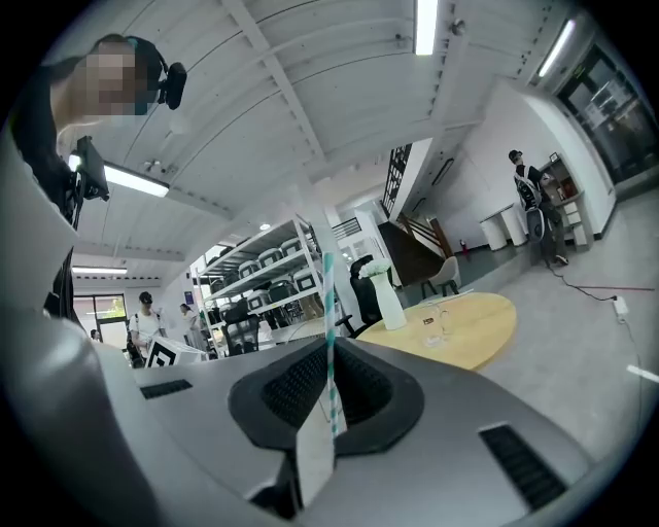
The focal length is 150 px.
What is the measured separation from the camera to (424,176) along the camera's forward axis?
3.690 metres

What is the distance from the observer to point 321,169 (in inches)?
85.68

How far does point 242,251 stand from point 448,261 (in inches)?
100.48

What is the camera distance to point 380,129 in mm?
1928

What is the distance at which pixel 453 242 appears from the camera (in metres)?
4.415

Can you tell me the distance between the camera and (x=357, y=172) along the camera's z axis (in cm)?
715.2

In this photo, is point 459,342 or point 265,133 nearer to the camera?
point 459,342

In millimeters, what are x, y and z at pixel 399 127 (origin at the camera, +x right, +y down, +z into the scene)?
(1089, -2190, 1928)

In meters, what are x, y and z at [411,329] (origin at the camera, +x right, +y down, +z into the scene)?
(0.303, 0.256, 0.527)

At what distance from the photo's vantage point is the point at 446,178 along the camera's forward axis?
349.9 centimetres

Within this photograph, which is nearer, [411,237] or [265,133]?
[265,133]

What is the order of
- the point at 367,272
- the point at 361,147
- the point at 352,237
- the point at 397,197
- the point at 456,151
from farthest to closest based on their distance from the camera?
the point at 352,237
the point at 397,197
the point at 456,151
the point at 361,147
the point at 367,272

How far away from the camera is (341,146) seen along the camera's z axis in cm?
211.6

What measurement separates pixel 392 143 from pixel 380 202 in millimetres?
5802

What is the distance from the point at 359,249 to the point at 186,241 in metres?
6.478

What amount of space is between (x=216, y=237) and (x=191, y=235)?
618 mm

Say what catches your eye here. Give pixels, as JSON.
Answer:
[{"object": "thin teal-and-white striped straw", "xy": [327, 310]}, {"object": "white paper strip", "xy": [311, 458]}]

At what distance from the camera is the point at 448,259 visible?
1478mm
